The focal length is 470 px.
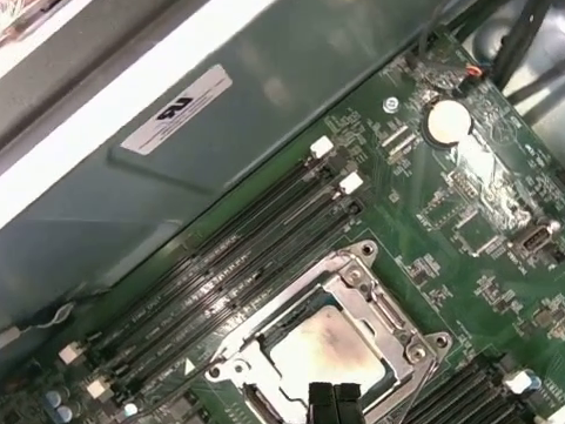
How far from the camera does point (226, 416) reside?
22.3 cm

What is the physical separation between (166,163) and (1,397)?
0.174 m

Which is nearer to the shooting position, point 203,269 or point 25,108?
point 25,108

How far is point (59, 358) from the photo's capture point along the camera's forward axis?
0.757 ft

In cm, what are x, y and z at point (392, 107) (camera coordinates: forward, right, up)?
(21.8, 5.2, 4.9)

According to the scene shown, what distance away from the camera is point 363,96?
0.222m

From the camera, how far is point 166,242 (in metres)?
0.228

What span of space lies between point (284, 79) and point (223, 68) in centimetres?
4.1

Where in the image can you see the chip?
[320,347]

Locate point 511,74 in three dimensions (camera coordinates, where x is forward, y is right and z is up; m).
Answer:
(0.227, 0.114, 0.068)

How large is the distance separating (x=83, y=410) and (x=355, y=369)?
0.440 feet

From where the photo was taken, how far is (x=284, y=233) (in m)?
0.221

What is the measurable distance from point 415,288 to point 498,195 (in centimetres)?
5.9

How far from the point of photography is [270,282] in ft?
0.726

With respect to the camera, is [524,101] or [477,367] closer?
[477,367]

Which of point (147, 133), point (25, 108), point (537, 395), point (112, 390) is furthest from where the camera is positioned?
point (112, 390)

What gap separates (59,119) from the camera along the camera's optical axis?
7.7cm

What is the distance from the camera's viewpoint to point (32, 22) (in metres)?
0.256
